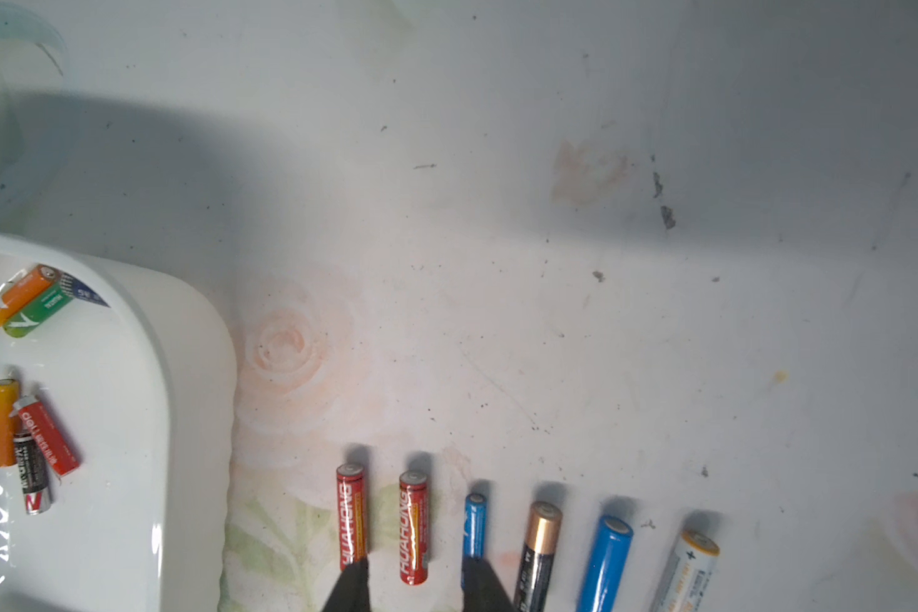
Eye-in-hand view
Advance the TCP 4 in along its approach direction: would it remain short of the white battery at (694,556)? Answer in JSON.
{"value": false}
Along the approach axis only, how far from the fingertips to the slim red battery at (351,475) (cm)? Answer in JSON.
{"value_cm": 8.3}
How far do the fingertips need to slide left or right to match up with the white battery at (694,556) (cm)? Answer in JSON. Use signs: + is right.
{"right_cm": 12.1}
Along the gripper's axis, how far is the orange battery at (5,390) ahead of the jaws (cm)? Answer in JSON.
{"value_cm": 11.9}
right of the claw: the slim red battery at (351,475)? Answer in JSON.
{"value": false}
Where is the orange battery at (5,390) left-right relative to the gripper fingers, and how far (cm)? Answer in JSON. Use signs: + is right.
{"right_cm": -20.7}
